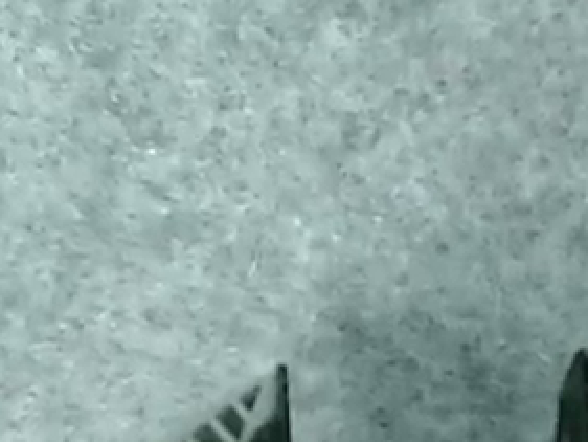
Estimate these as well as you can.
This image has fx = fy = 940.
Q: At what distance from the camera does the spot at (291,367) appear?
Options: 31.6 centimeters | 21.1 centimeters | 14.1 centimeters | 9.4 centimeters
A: 14.1 centimeters
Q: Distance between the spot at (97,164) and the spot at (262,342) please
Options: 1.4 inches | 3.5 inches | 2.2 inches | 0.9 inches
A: 1.4 inches
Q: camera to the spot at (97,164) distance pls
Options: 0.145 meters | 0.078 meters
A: 0.145 meters
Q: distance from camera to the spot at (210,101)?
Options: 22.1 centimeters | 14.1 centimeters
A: 14.1 centimeters
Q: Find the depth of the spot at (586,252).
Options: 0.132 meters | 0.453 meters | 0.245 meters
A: 0.132 meters
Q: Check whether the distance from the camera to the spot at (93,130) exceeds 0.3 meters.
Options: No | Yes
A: No
